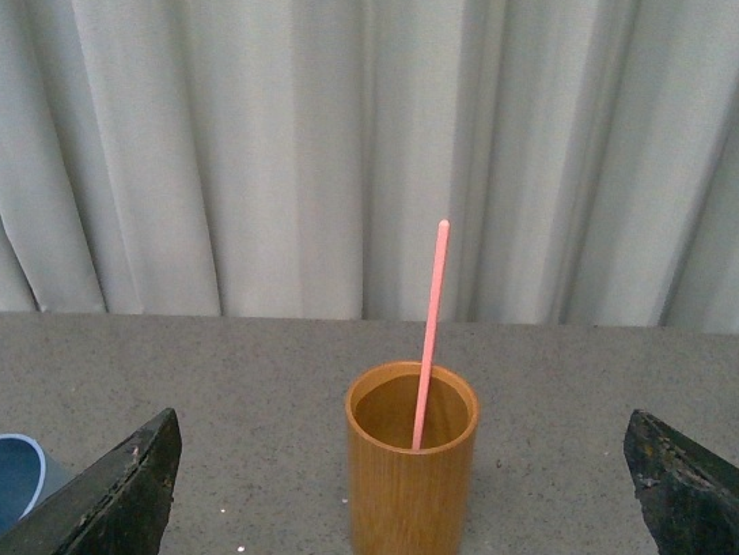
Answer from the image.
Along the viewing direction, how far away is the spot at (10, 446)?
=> 32.6 centimeters
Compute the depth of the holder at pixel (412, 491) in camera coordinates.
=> 30.8 centimeters
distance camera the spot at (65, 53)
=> 53.2 centimeters
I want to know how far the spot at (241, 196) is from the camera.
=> 59.5 centimeters
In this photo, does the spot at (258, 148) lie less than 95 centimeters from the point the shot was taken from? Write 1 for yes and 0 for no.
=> 1
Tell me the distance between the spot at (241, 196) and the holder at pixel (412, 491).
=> 39.4 centimeters
